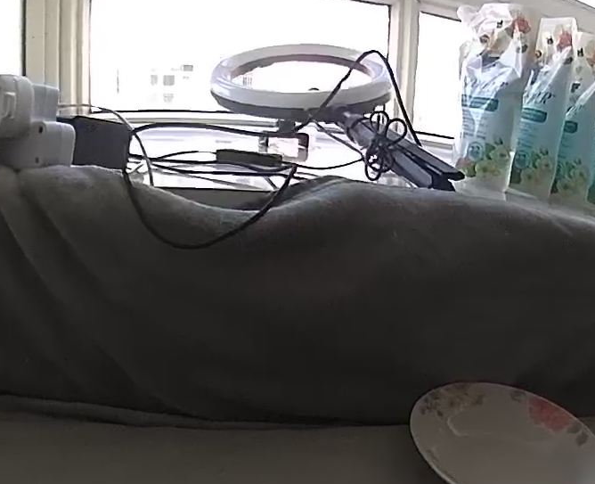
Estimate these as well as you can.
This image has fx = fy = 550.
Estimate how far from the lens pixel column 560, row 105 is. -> 23.4 inches
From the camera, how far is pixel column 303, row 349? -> 16.1 inches
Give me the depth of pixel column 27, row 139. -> 15.1 inches
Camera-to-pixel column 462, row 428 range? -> 17.1 inches
